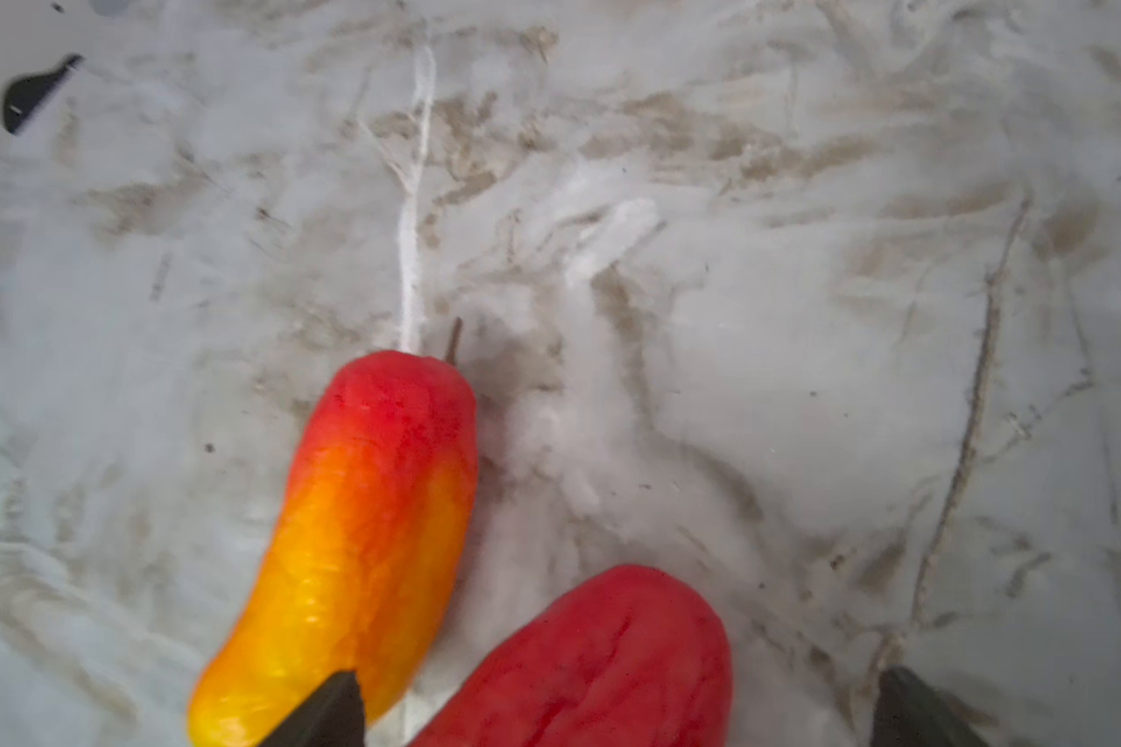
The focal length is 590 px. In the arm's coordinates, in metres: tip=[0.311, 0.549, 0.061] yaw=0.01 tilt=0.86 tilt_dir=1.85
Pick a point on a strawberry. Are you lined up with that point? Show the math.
Strawberry: pixel (567, 744)
Going straight down, the gripper lands at: (622, 692)
Gap right in the picture ≈ -0.007 m
Gap up in the picture ≈ -0.007 m
Picture right, in the arm's axes = (cos(yaw), sin(yaw)) = (cos(0.01), sin(0.01)) = (1.000, 0.010)
Picture up, in the arm's axes = (-sin(yaw), cos(yaw)) = (-0.010, 1.000)
Move = gap right × picture right + gap up × picture up = -0.007 × (1.000, 0.010) + (-0.007) × (-0.010, 1.000) = (-0.007, -0.007) m
Target = tip + move = (0.311, 0.549) + (-0.007, -0.007) = (0.304, 0.542) m
Length of the move = √((-0.007)² + (-0.007)²) = 0.010 m
Lined up (within 0.02 m)? 0.010 < 0.02, so yes
